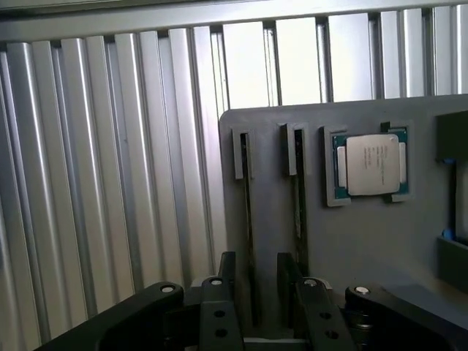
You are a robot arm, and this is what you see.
How far into the scene is the square silver CPU chip, counting from the camera (mm)? Roughly is fine. Answer in a sentence.
The estimated depth of the square silver CPU chip from the camera is 201 mm.
Edge to edge, how wide is the square silver CPU chip (mm)? Roughly is fine. Answer in a sentence.
A grasp on the square silver CPU chip requires a jaw opening of about 38 mm.
